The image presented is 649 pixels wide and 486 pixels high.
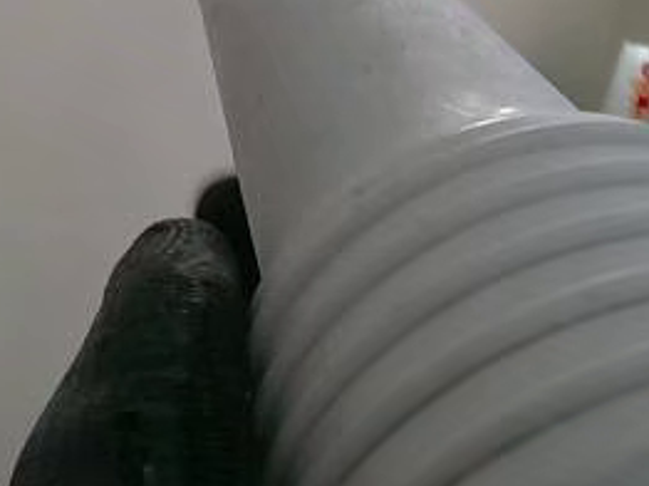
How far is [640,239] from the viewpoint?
0.072 m

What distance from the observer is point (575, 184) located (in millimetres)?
69

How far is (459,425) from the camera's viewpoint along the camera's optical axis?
6.8 centimetres

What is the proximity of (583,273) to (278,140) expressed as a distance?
0.026 meters

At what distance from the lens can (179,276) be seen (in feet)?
0.238

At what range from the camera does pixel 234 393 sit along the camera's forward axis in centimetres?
6.7

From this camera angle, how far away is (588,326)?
2.78 inches

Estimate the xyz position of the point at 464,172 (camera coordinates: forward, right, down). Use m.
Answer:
(0.069, 0.009, -0.005)

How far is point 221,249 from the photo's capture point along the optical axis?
0.080 meters

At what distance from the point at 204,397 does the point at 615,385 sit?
0.026 metres

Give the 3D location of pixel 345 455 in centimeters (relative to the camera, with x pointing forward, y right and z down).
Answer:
(6.8, 0.1, 1.4)

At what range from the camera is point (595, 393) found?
0.067 metres

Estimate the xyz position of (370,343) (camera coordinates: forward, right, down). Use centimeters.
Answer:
(6.7, 0.3, 0.6)

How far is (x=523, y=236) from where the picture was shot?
6.8cm
